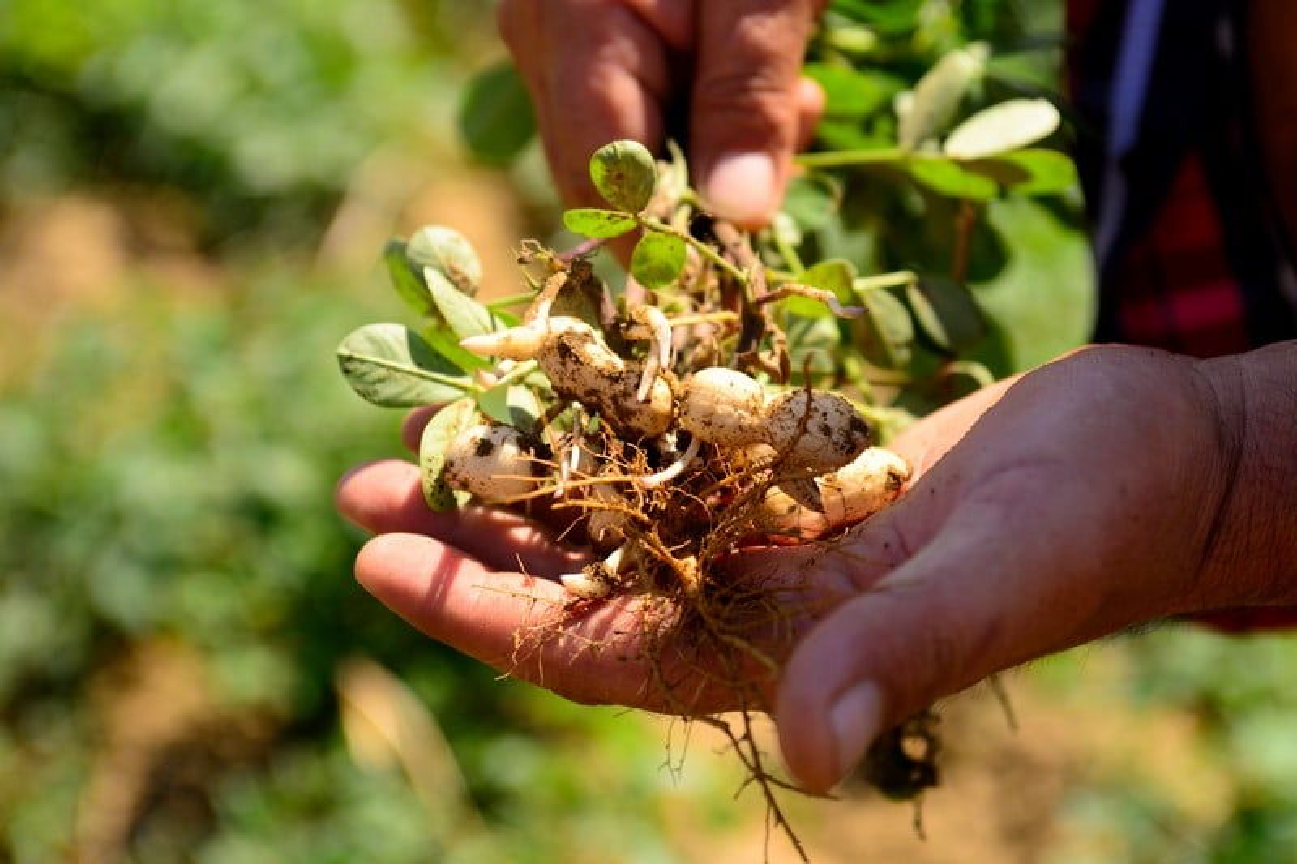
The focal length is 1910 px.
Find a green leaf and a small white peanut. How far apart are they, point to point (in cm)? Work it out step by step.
Green leaf: pixel (398, 368), depth ≈ 36.4 cm
Small white peanut: pixel (838, 496), depth ≈ 35.5 cm
Gap across the image ≈ 8.7 cm
Depth gap = 36.4 - 35.5 = 0.9 cm
Straight-line distance = √(gap across the image² + depth gap²) = √(8.7² + 0.9²) = 8.7 cm
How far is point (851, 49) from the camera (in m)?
0.456
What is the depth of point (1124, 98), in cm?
44.6
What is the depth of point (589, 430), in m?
0.363
